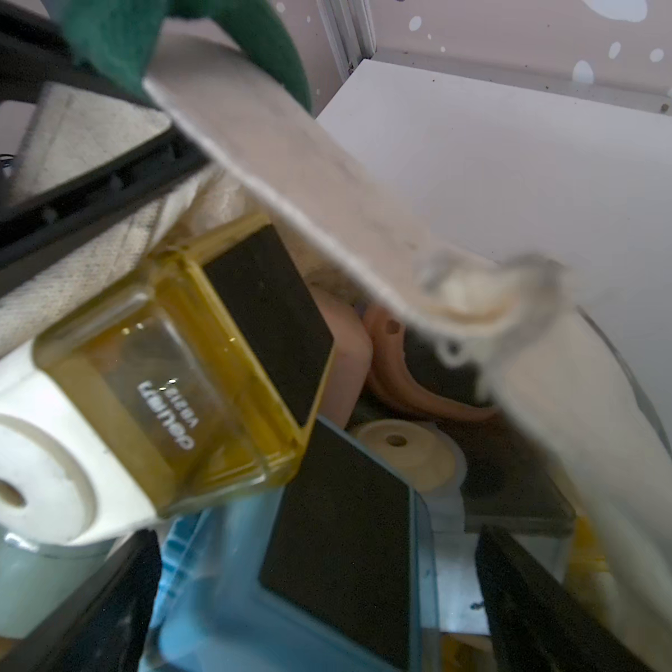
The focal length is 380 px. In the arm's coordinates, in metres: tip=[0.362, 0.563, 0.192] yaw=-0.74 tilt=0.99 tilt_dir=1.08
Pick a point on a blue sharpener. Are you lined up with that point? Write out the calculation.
Blue sharpener: at (227, 587)
Going straight down, the gripper lands at: (321, 547)
Error right in the image ≈ -0.012 m
Error up in the image ≈ -0.007 m
Image right, in the arm's axes = (cos(yaw), sin(yaw)) = (cos(-0.74), sin(-0.74)) = (0.738, -0.674)
Image up, in the arm's axes = (-sin(yaw), cos(yaw)) = (0.674, 0.738)
Move = error right × image right + error up × image up = -0.012 × (0.738, -0.674) + (-0.007) × (0.674, 0.738) = (-0.014, 0.003) m
Goal = tip + move = (0.362, 0.563) + (-0.014, 0.003) = (0.348, 0.566) m
Length of the move = √((-0.014)² + 0.003²) = 0.014 m
Lined up (within 0.02 m)? 0.014 < 0.02, so yes
